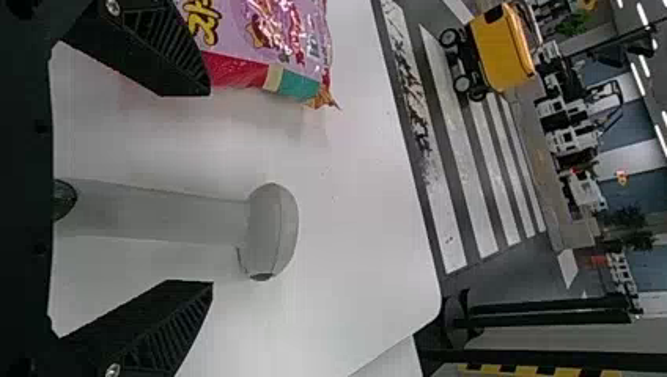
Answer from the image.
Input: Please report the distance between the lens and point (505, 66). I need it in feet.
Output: 10.8
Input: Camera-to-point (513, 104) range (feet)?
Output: 19.5
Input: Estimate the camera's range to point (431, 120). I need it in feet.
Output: 9.2
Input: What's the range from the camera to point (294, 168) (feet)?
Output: 1.2
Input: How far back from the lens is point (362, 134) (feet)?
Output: 1.6
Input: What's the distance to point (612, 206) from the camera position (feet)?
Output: 37.7
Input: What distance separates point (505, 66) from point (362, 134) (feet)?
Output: 11.2
